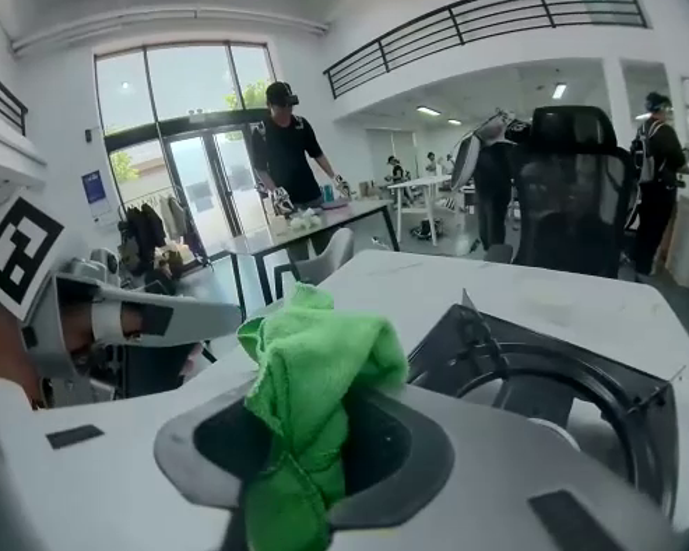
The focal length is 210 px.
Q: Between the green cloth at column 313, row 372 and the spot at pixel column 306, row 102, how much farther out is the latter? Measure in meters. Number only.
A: 3.58
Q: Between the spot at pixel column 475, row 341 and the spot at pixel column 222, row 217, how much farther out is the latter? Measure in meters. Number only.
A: 3.24
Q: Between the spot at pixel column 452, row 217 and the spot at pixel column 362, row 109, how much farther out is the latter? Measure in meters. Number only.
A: 0.52
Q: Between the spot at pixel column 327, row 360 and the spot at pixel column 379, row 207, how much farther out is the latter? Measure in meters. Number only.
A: 1.31
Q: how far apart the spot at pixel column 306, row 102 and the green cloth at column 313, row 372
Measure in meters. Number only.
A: 5.19
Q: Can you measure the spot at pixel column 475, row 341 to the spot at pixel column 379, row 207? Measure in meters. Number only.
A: 1.34
